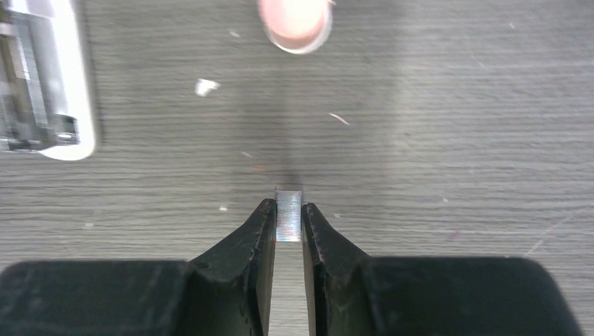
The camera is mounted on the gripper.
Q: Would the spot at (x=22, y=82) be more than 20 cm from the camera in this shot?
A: No.
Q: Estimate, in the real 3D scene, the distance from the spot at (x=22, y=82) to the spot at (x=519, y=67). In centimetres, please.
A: 21.5 cm.
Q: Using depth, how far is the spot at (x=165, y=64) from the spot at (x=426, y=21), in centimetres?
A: 11.9 cm.
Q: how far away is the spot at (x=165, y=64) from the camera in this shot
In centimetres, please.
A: 14.4 cm.
